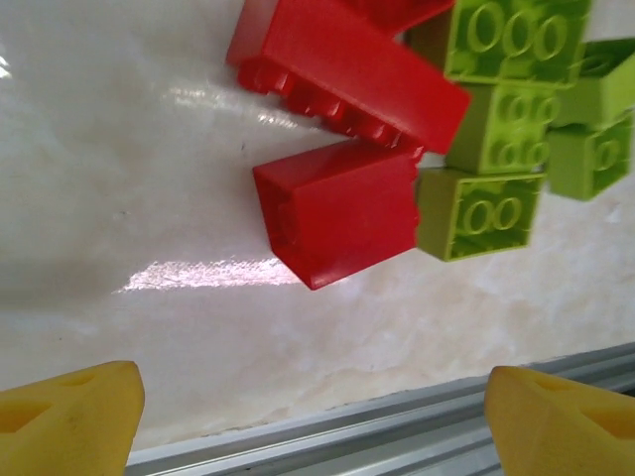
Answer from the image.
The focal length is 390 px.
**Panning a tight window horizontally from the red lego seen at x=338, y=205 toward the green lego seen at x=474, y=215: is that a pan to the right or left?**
right

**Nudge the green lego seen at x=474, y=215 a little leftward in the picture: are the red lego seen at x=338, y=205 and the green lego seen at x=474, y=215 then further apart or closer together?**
closer together

